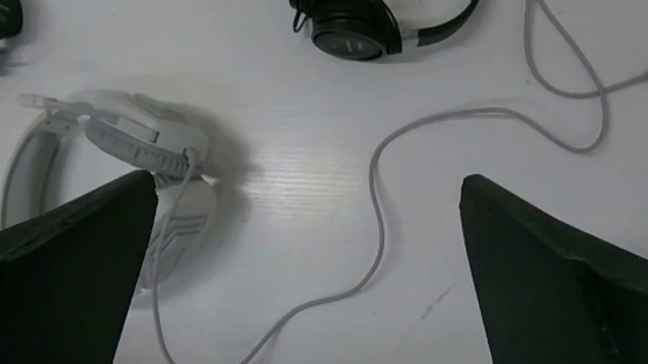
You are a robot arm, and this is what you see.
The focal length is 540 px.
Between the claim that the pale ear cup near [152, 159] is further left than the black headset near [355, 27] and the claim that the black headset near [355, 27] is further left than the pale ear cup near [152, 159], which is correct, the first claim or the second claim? the first claim
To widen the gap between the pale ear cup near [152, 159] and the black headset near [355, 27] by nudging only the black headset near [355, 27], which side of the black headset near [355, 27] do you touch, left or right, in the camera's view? left
